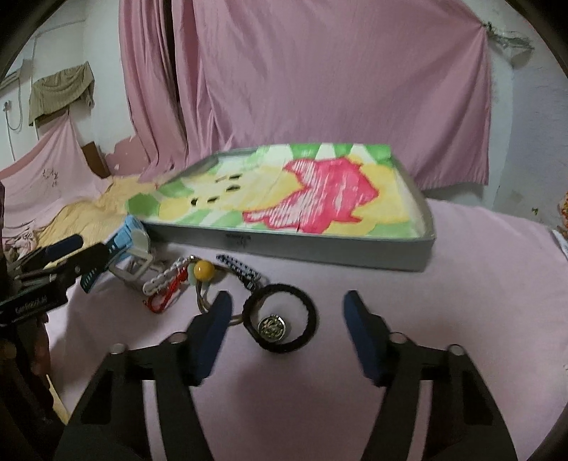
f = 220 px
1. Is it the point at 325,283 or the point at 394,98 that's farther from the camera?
the point at 394,98
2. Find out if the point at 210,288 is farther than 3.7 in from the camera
yep
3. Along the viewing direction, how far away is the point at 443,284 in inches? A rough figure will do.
6 in
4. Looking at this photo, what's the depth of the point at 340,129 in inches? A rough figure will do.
33 in
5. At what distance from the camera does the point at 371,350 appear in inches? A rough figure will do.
3 in
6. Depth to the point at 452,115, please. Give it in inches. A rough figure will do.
25 in
